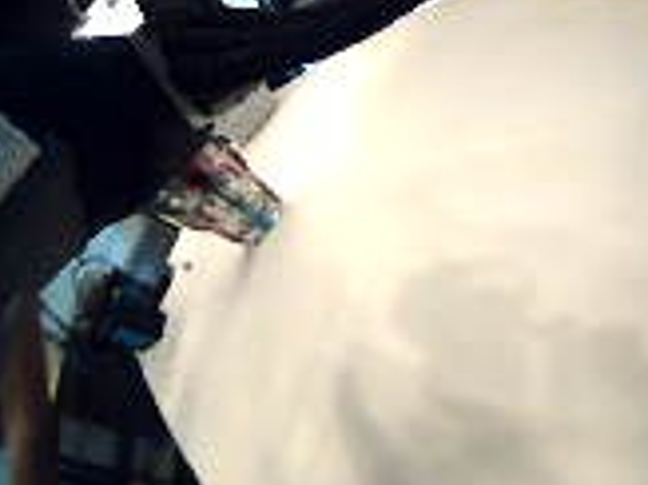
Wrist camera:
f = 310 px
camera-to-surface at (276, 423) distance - 0.20m.
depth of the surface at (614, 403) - 0.07m.
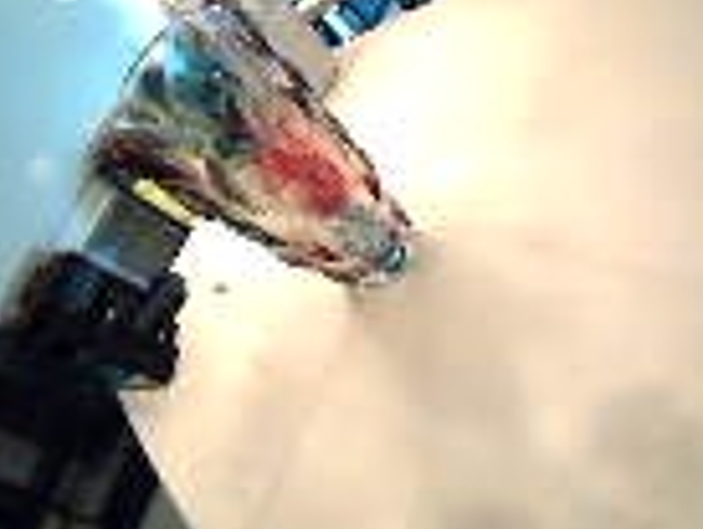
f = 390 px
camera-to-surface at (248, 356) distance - 0.44m.
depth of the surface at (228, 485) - 0.34m.
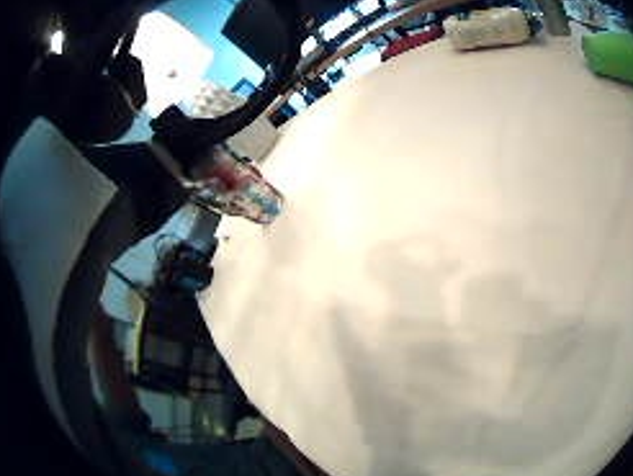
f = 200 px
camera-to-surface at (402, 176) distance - 0.19m.
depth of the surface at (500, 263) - 0.09m.
